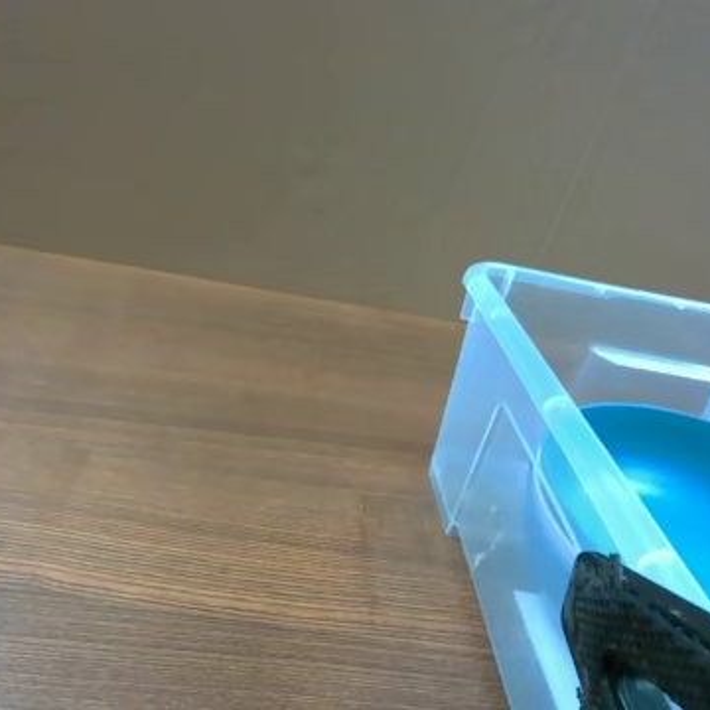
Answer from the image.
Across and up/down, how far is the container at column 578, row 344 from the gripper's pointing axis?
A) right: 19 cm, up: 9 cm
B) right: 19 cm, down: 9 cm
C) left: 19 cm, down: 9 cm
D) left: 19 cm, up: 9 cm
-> B
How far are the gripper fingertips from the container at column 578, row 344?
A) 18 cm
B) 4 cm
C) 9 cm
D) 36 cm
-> D
